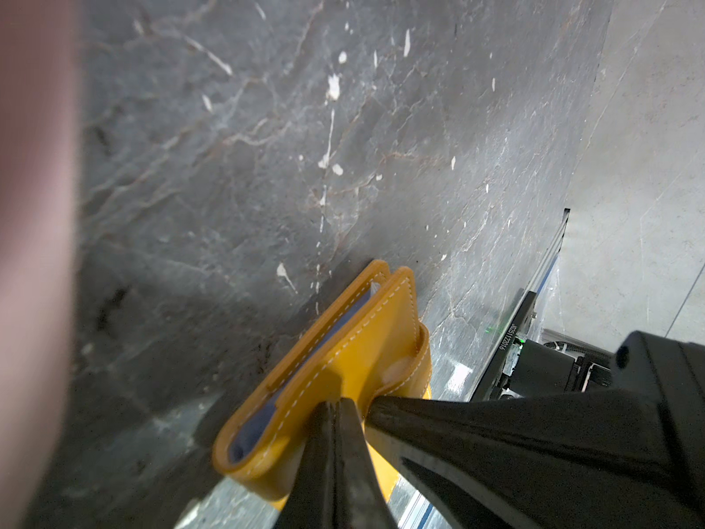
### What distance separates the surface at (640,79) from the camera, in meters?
0.42m

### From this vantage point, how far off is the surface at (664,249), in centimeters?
51cm

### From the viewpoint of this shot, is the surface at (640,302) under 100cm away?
yes

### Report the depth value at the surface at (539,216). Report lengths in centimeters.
35cm

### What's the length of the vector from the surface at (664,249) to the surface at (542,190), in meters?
0.35m

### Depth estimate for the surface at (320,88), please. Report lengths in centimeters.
7cm

